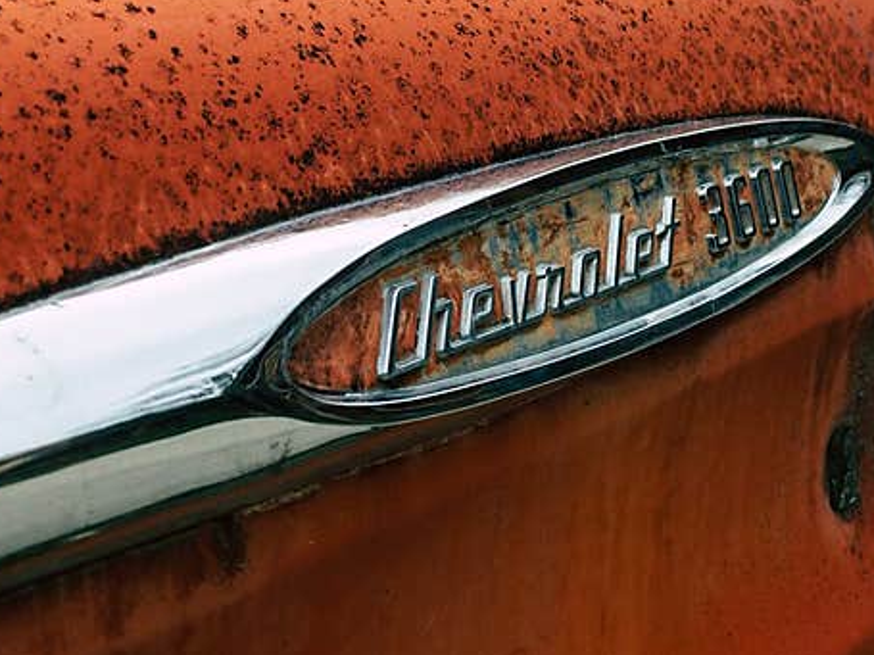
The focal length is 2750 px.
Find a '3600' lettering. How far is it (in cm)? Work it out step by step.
Position in the image: (750, 204)
Opposite edges: (705, 233), (796, 181)
Size in the image = sqrt((796 - 705)^2 + (233 - 181)^2) = 105 px
Physical size: about 4.1 cm
Distance from the camera = focal length * physical size / size in the image = 2750 * 4.1 / 105 = 107.4 cm
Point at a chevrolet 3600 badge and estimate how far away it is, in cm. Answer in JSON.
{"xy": [573, 264], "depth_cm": 100.0}
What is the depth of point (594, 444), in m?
1.027
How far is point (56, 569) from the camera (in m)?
0.860
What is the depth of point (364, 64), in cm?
98.1
